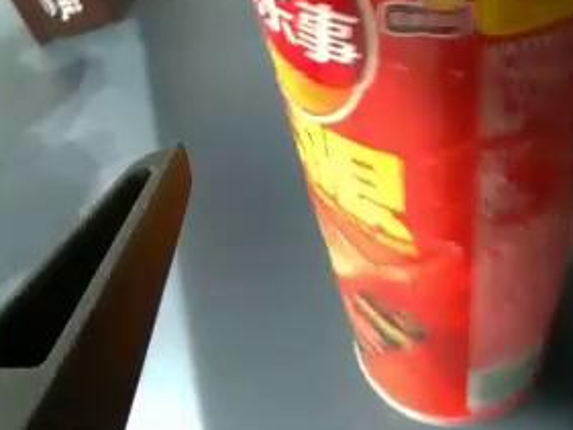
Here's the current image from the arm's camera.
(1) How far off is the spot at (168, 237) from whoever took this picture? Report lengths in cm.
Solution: The camera is 11.4 centimeters from the spot at (168, 237).
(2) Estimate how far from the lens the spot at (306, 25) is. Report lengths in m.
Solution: It's about 0.104 meters away.
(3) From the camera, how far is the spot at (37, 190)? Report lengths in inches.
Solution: The spot at (37, 190) sits about 13.1 inches away.
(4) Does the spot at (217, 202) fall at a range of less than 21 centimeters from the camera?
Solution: nope
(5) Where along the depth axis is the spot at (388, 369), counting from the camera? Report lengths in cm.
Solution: Estimated at 21.0 centimeters.
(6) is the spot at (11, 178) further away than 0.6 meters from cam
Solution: nope
